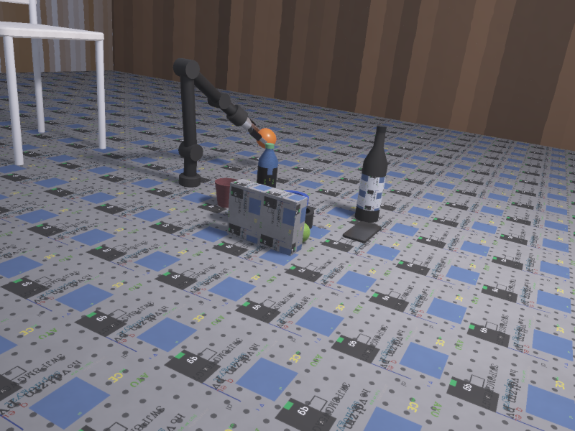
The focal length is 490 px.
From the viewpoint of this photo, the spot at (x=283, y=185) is 6 ft away.
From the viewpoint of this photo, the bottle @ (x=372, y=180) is 5 ft away.
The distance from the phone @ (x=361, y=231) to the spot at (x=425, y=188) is 2 ft.
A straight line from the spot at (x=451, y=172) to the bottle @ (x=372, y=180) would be 3 ft long.
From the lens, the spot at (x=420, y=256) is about 4 ft away.
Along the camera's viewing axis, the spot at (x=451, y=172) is 8 ft out.
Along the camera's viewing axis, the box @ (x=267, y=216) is 4 ft out.
